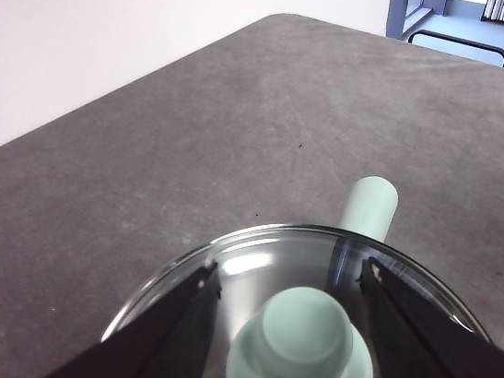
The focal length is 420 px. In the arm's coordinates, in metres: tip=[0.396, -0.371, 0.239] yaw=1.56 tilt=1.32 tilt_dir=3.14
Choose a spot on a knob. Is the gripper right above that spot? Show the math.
Knob: pixel (298, 342)
Where the gripper would land: (296, 309)
Gap right in the image ≈ 0.000 m
Gap up in the image ≈ -0.009 m
Image right, in the arm's axes = (cos(yaw), sin(yaw)) = (cos(1.56), sin(1.56)) = (0.011, 1.000)
Image up, in the arm's axes = (-sin(yaw), cos(yaw)) = (-1.000, 0.011)
Move = gap right × image right + gap up × image up = 0.000 × (0.011, 1.000) + (-0.009) × (-1.000, 0.011) = (0.009, 0.000) m
New position = tip + move = (0.396, -0.371) + (0.009, 0.000) = (0.405, -0.371) m
Distance to move = √(0.009² + 0.000²) = 0.009 m
Lined up (within 0.02 m)? 0.009 < 0.02, so yes
